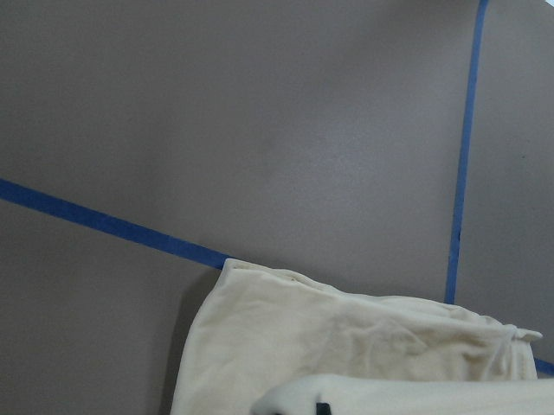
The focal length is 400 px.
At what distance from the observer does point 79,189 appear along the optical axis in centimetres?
22.9

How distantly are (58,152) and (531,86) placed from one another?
17.23 inches

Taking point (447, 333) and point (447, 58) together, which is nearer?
point (447, 333)

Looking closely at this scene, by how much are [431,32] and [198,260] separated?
0.299 meters

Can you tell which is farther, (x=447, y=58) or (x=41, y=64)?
(x=447, y=58)

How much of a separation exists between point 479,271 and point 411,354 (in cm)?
10.3

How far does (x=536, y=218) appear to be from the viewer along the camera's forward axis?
37.4 cm

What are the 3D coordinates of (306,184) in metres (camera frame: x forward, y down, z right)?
(0.287, -0.018, 0.021)

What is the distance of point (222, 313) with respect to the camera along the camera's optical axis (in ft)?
0.774

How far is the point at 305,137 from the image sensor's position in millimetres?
295

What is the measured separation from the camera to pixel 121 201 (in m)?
0.236

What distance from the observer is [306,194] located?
285 millimetres

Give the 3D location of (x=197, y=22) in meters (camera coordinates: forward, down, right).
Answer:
(0.280, -0.130, -0.055)

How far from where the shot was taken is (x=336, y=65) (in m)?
0.320

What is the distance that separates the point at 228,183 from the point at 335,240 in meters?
0.086

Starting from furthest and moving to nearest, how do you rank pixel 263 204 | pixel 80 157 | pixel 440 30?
1. pixel 440 30
2. pixel 263 204
3. pixel 80 157

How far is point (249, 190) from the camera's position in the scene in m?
0.269

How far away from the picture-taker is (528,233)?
14.39 inches

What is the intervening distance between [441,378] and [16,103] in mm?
326

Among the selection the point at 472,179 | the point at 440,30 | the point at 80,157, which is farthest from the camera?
the point at 440,30

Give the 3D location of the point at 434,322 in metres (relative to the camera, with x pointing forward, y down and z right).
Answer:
(0.294, 0.083, 0.115)

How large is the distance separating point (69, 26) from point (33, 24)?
0.064 ft

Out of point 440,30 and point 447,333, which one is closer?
point 447,333
